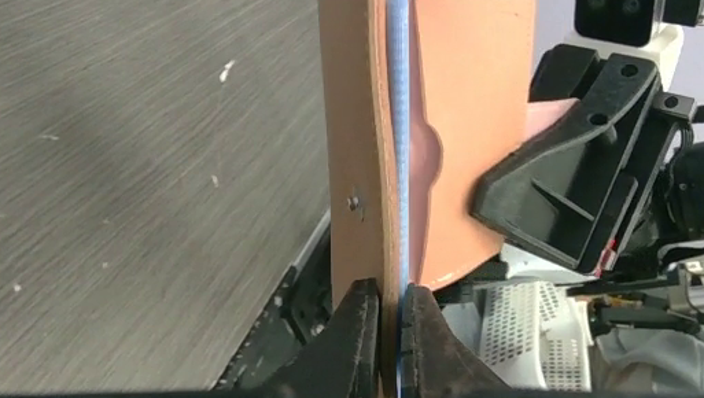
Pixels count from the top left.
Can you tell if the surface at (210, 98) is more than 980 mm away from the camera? Nope
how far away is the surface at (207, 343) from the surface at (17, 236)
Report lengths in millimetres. ~137 mm
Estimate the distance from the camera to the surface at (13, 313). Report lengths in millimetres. ~274 mm
